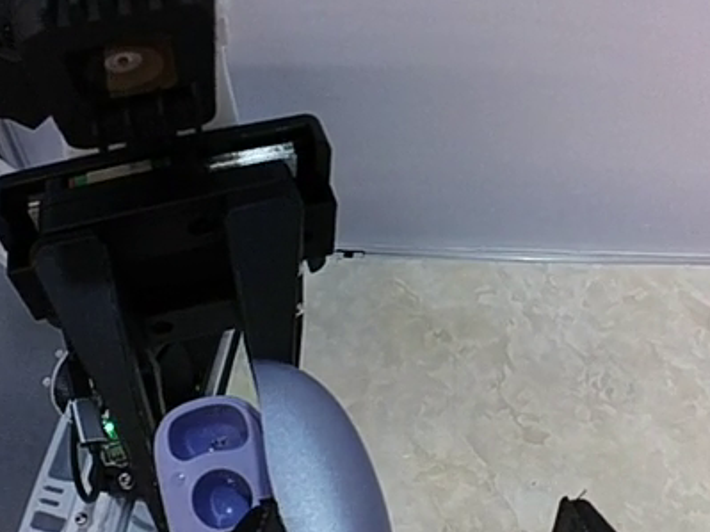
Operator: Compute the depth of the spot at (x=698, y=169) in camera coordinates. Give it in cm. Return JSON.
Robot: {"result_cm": 50.2}
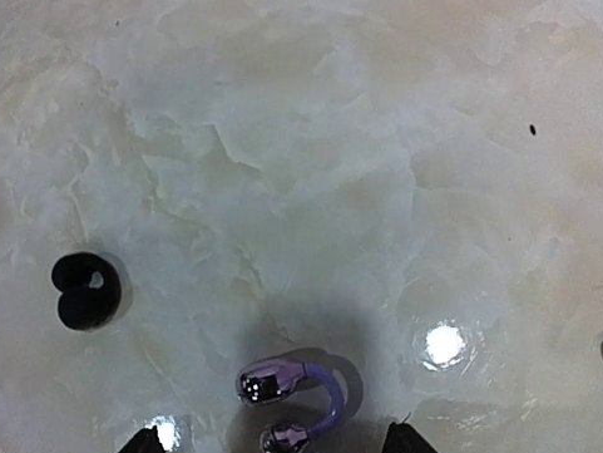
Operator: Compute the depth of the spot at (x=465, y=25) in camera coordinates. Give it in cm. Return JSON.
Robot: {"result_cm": 14.0}
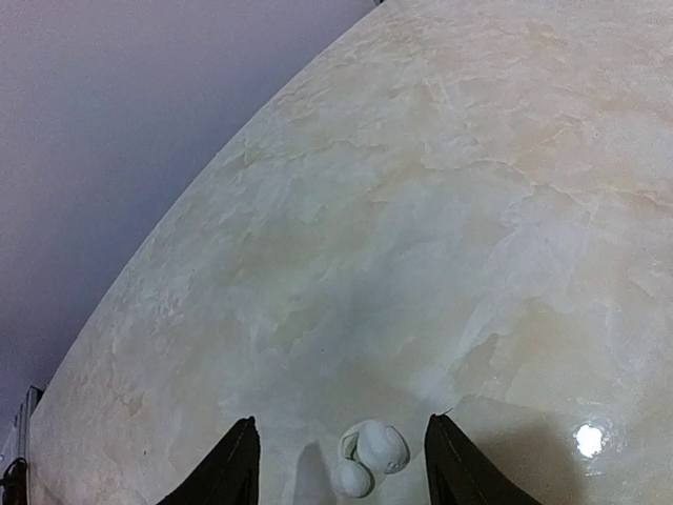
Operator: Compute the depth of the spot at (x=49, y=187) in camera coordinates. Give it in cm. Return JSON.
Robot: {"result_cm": 28.4}
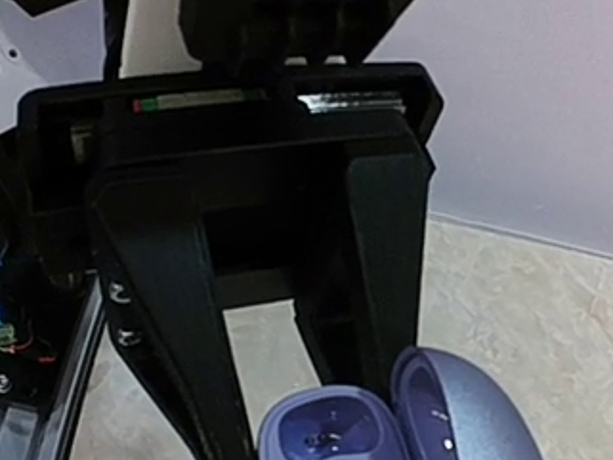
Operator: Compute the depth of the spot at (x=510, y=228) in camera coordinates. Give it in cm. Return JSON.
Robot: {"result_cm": 68.1}
